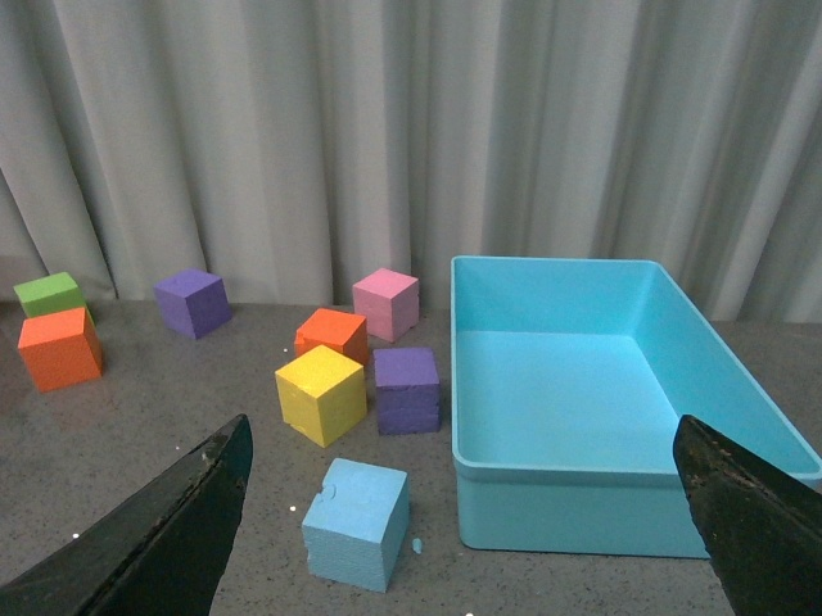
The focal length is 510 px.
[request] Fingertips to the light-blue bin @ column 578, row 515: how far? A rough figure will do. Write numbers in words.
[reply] Two hundred ninety-six millimetres
